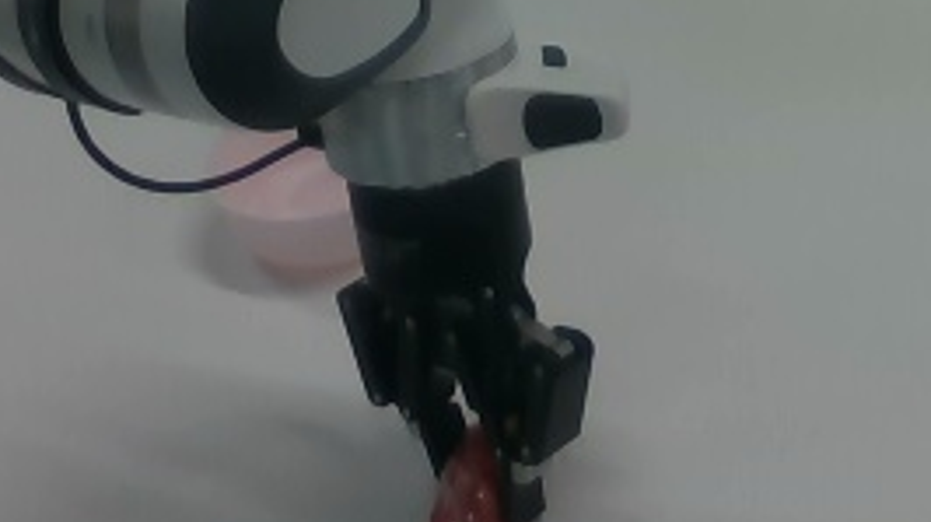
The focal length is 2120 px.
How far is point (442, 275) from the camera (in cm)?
88.2
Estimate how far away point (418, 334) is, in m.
0.93
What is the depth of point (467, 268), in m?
0.88
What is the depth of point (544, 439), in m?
0.90
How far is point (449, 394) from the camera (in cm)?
96.9
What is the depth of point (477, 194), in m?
0.88
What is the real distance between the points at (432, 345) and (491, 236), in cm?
7.4
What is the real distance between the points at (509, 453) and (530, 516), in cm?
3.6
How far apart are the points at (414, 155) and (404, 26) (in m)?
0.07
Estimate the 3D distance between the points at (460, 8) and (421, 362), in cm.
17.9
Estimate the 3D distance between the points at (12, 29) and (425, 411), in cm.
26.7
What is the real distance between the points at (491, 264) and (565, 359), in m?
0.05
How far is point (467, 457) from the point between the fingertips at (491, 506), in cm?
2.6
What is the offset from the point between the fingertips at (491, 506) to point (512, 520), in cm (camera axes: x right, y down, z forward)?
1.0, -0.1, -2.7
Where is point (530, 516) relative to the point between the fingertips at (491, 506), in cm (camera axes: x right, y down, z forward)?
1.8, -0.3, -2.9
